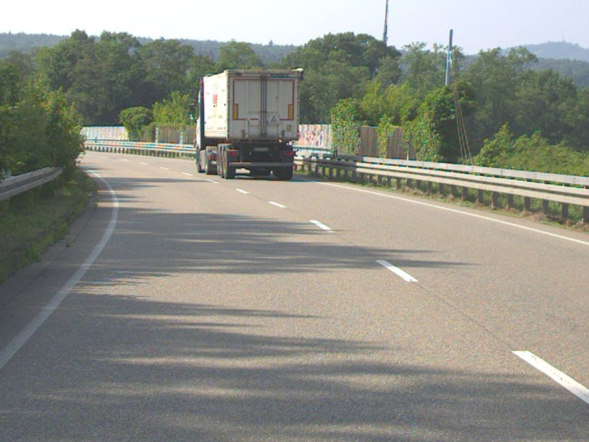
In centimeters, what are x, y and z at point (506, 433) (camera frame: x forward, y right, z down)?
(1131, 111, 110)

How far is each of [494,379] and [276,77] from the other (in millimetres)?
59210

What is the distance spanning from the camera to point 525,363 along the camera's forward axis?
15.0 meters

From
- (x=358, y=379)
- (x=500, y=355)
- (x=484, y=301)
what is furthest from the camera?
(x=484, y=301)

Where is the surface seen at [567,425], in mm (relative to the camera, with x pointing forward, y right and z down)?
(11694, 1478, 1095)

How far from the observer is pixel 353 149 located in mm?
79511

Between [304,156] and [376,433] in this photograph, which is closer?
[376,433]

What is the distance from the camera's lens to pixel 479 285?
2289 centimetres

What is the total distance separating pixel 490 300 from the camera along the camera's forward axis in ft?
68.1

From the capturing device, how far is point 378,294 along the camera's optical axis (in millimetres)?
21320

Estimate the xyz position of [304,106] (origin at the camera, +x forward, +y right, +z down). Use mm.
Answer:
(72815, 343, -3842)

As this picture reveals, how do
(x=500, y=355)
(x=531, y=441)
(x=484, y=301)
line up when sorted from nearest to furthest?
(x=531, y=441) → (x=500, y=355) → (x=484, y=301)

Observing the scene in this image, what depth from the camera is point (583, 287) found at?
23042 mm

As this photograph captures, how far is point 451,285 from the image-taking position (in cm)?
2240

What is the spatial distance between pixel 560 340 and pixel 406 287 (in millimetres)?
5791

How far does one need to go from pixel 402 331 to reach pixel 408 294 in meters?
4.27

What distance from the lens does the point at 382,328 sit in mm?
17480

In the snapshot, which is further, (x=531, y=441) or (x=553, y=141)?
(x=553, y=141)

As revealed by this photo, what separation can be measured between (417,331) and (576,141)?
52.9 metres

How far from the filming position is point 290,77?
239ft

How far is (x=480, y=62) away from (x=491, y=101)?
1607 mm

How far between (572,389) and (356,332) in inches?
157

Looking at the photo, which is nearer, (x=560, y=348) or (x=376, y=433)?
(x=376, y=433)
